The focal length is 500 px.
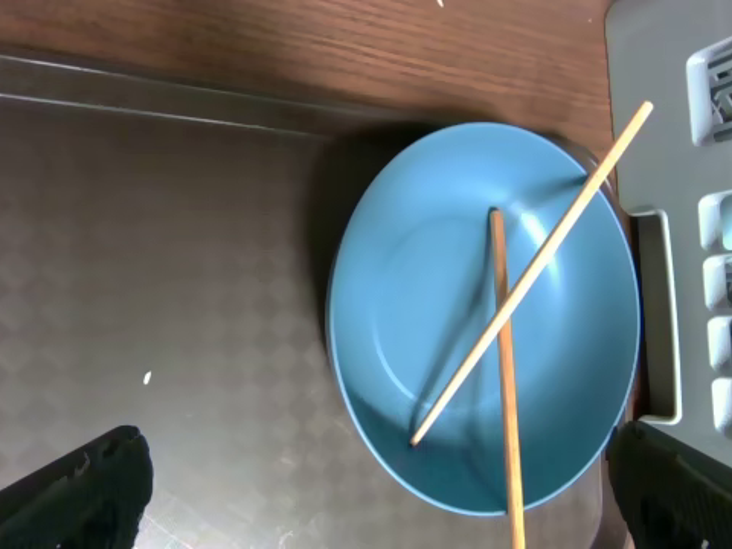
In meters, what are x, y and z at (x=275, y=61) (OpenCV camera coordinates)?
(-0.048, -0.113, 0.263)

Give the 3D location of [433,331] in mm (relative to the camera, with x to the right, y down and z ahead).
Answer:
(40, 33, 289)

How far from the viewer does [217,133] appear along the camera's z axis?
0.246 metres

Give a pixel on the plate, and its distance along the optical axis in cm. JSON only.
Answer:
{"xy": [403, 275], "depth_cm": 28.2}

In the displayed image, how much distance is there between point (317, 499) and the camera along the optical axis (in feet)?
0.839

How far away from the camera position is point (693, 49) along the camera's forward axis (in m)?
0.318

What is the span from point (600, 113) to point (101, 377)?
0.368m

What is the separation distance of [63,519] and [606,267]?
303 mm

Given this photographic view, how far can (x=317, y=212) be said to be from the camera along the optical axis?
26.5 centimetres

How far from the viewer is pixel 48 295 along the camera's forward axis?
0.697 feet

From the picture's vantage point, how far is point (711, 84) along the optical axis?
314mm

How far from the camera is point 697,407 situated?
0.325 meters

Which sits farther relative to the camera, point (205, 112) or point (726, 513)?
point (205, 112)

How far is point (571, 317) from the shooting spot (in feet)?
1.035

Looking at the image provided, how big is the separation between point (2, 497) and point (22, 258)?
0.585ft

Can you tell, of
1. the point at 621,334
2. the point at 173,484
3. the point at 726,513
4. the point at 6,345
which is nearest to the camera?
the point at 726,513

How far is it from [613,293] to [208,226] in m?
0.240

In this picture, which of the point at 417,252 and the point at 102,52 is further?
the point at 417,252
